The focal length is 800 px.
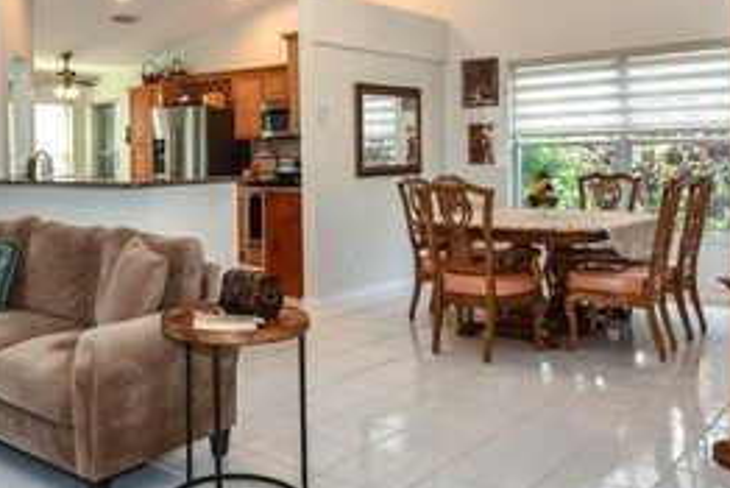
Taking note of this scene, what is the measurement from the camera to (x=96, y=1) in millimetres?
7481

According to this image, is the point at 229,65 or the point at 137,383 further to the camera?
the point at 229,65

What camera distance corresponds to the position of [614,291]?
5266mm

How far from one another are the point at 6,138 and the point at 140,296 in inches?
133

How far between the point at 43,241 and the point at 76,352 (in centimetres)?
121

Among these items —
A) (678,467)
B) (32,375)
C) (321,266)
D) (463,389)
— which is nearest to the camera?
(32,375)

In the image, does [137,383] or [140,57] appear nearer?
[137,383]

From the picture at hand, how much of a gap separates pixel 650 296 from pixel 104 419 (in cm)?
347

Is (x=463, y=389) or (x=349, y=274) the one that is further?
(x=349, y=274)

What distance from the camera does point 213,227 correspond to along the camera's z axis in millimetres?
4982

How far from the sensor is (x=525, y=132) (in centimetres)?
789

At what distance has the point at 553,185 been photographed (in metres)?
7.33

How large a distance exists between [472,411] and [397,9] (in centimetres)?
429

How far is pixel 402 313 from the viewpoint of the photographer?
643cm

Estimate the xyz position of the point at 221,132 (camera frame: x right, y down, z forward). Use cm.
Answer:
(-158, -121, 867)

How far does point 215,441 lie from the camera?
2984 millimetres

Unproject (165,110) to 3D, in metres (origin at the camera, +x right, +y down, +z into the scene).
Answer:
(-2.18, -1.45, 8.47)

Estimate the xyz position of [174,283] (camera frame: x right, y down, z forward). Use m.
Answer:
(-0.81, 0.17, 3.37)

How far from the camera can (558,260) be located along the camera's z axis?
579 centimetres

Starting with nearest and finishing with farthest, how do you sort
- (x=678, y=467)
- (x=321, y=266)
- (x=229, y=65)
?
(x=678, y=467), (x=321, y=266), (x=229, y=65)

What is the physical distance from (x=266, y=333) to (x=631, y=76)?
5575 mm

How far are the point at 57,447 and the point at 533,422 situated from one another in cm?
221

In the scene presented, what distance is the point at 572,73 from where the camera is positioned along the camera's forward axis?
7.62 meters
